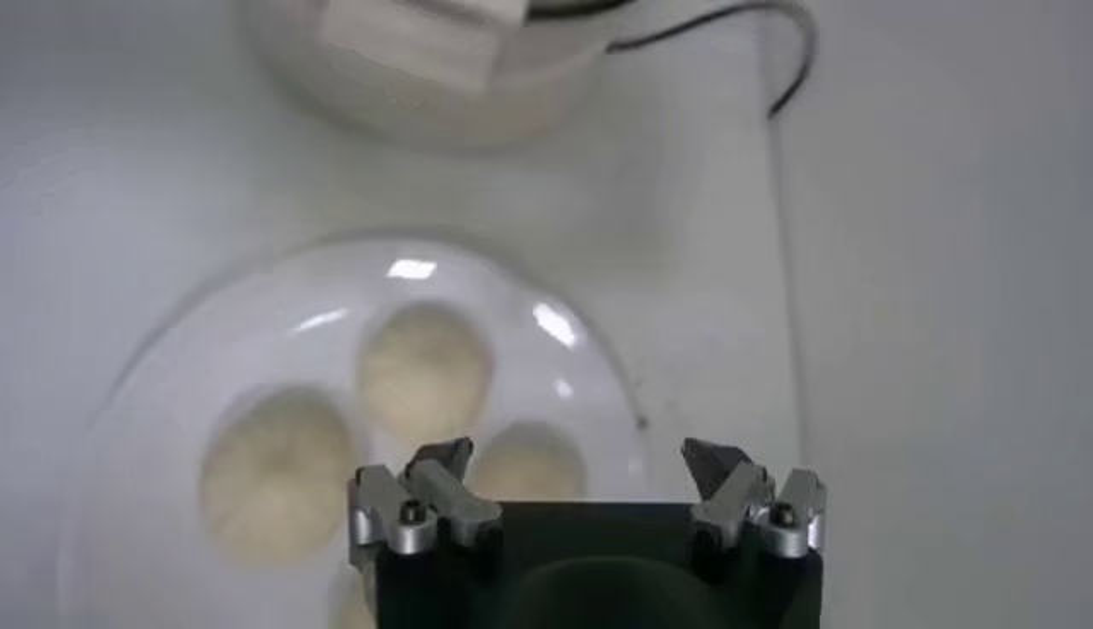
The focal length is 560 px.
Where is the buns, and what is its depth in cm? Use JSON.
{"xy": [420, 371], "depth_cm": 34.3}
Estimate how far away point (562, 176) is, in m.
0.390
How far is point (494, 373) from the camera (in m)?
0.354
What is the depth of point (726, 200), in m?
0.422
